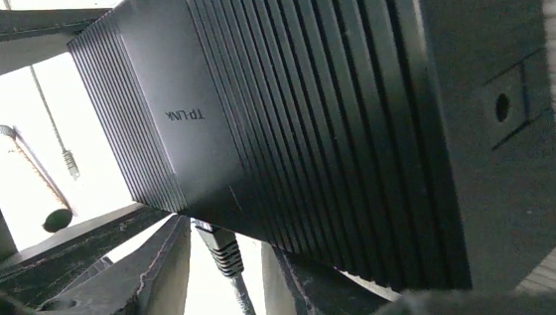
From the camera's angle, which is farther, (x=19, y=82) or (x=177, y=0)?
(x=19, y=82)

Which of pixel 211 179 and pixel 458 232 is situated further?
pixel 211 179

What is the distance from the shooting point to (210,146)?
103mm

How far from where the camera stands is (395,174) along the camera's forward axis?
66 millimetres

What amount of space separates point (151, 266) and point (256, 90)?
0.045 meters

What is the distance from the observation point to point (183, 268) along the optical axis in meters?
0.124

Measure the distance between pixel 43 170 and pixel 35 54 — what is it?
457 mm

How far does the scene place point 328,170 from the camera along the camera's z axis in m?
0.077

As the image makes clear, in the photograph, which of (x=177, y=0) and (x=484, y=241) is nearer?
(x=484, y=241)

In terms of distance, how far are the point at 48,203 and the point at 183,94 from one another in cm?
54.4

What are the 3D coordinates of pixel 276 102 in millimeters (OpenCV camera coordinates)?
(-1, -10, 79)

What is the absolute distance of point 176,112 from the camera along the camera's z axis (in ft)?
0.357

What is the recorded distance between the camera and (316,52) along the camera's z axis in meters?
0.067

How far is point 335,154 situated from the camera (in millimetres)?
74

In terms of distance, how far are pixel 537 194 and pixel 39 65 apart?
0.337m

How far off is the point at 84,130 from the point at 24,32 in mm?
166

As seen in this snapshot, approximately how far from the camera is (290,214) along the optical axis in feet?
0.299

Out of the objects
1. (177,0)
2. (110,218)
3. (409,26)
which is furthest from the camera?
(110,218)

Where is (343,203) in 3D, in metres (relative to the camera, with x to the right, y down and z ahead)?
(0.011, 0.008, 0.077)

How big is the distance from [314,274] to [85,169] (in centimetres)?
29.7

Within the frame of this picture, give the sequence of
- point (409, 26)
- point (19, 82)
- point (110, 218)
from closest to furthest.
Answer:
point (409, 26)
point (110, 218)
point (19, 82)

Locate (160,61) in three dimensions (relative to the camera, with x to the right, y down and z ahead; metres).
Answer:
(-0.029, -0.024, 0.104)

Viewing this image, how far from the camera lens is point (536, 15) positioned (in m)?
0.066
